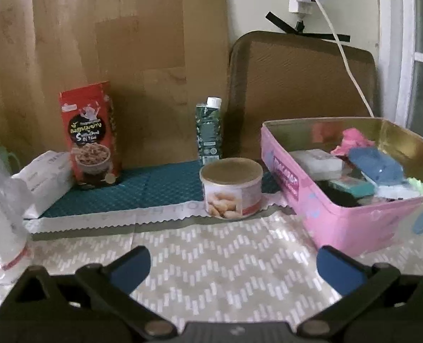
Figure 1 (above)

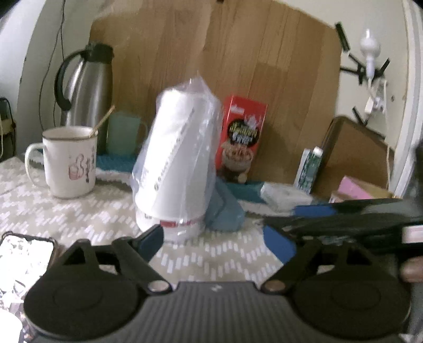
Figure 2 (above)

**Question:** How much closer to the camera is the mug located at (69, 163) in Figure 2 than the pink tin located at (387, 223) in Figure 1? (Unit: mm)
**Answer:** 42 millimetres.

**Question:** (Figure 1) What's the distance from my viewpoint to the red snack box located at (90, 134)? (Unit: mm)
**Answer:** Approx. 416 millimetres.

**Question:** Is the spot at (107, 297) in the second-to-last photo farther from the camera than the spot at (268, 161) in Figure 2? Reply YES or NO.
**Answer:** NO.

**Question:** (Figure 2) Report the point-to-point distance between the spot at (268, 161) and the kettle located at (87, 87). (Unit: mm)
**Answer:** Approx. 487 millimetres.

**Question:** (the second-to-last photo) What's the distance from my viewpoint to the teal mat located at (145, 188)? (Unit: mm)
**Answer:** Approx. 432 millimetres.

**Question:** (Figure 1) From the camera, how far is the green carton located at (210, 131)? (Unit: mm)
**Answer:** Approx. 490 millimetres.

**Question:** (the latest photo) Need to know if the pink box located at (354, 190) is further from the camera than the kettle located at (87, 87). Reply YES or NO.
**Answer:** YES.

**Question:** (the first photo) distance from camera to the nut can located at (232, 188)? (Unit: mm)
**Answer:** Approx. 314 millimetres.

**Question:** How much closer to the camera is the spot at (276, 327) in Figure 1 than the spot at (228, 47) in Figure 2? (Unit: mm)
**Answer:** 361 millimetres.

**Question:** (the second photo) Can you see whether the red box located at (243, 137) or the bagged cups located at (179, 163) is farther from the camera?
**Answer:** The red box.

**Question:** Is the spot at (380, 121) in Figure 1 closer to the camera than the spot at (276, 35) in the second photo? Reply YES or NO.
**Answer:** NO.

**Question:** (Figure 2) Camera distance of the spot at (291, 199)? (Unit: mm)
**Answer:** Approx. 327 millimetres.

